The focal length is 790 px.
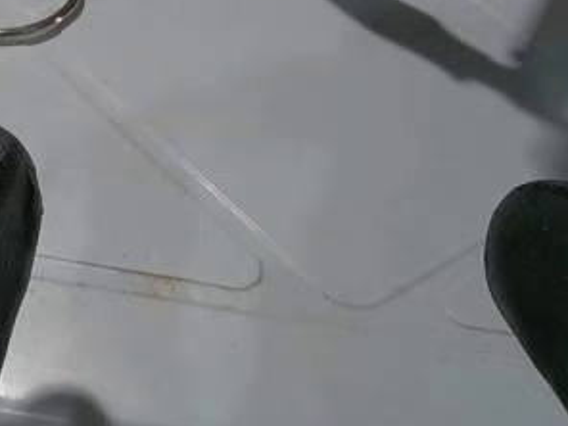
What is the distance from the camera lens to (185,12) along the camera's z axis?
210 mm

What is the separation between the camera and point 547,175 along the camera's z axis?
0.20 meters

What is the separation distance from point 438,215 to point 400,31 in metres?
0.06

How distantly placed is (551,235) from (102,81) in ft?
0.41

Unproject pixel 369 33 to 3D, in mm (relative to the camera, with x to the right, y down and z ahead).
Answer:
(24, -50, 218)

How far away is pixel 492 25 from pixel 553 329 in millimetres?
156

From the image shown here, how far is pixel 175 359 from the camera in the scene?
151 millimetres

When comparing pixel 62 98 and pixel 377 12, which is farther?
pixel 377 12

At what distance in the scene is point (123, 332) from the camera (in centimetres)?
15.2

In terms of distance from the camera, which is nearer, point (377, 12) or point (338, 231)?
point (338, 231)

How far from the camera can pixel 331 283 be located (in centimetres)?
16.9

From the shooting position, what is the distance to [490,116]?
0.691ft

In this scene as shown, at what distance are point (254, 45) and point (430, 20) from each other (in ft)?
0.18

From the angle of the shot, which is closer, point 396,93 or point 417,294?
point 417,294

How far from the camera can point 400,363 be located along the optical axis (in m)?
0.16

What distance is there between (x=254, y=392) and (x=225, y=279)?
2.5 centimetres

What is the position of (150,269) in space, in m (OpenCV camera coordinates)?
(-0.027, 0.012, 0.161)

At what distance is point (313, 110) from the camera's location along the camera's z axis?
19.8cm

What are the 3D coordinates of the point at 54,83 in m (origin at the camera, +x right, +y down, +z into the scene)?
(-0.056, -0.032, 0.186)

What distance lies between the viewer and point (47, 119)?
0.587 feet
